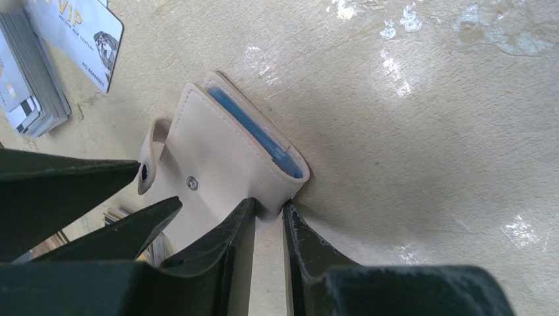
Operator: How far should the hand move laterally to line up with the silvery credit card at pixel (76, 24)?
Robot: The horizontal offset in the image from the tool tip to the silvery credit card at pixel (76, 24) is 0.133 m left.
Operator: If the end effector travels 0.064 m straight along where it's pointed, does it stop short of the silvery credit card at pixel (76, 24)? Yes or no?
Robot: yes
